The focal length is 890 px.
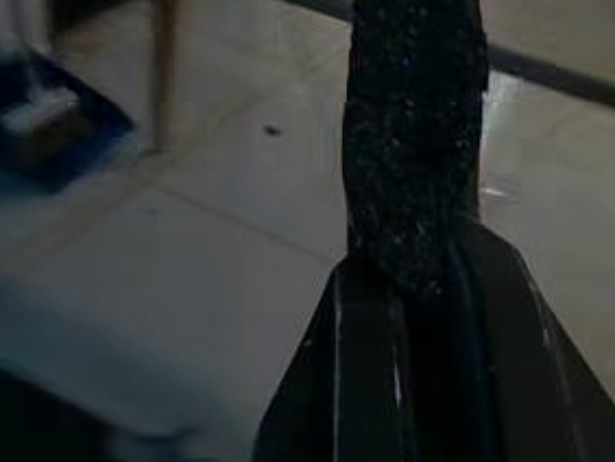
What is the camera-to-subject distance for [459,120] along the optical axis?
108 millimetres

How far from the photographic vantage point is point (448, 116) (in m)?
0.108

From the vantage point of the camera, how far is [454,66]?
11.2 cm

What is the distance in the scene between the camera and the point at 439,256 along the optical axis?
0.322 ft

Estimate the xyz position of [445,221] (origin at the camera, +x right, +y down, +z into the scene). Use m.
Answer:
(0.016, -0.001, 0.100)

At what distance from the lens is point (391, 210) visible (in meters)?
0.105

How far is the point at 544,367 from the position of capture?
7.7cm

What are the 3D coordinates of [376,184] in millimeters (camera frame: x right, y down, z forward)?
(8, -6, 107)

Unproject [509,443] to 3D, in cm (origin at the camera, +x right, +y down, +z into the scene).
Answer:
(1.6, 1.7, 7.1)

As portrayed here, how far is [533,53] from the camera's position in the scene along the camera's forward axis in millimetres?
557

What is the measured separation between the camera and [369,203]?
0.107 metres

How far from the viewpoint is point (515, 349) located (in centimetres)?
7.9
